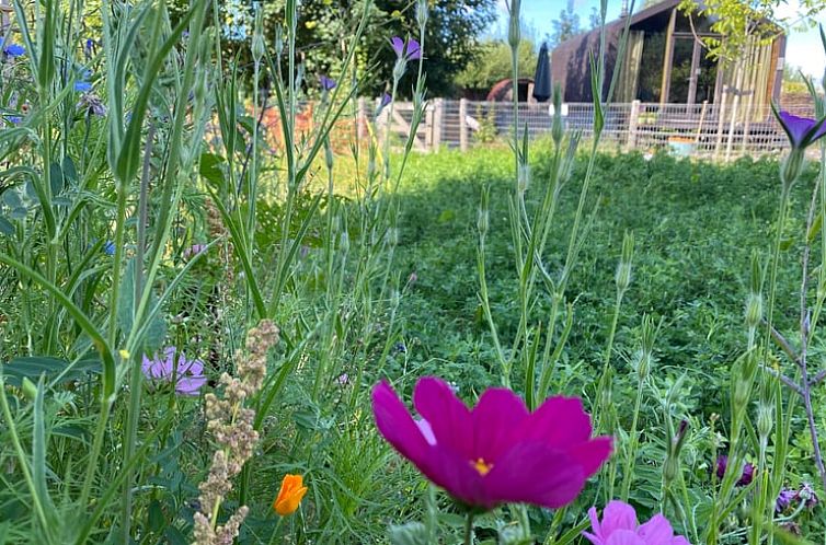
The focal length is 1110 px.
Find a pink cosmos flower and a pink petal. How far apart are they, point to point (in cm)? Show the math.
Pink cosmos flower: at (493, 444), depth ~ 39.5 cm
Pink petal: at (534, 477), depth ~ 36.6 cm
Offset across the image ~ 1.3 cm
Depth offset = 39.5 - 36.6 = 2.9 cm
Distance = sqrt(offset across the image**2 + depth offset**2) = sqrt(1.3**2 + 2.9**2) = 3.2 cm
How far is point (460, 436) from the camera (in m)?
0.394
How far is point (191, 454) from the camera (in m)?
0.556
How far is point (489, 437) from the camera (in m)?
0.396
